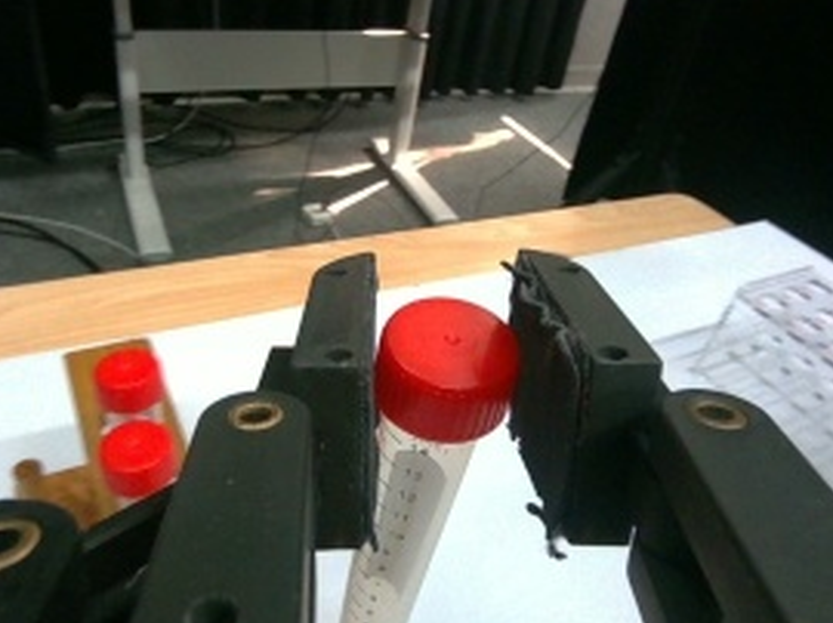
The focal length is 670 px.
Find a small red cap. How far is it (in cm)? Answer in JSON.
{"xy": [131, 383], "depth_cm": 20.5}
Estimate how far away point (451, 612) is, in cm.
29.9
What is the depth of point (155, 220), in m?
1.56
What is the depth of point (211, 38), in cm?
160.3
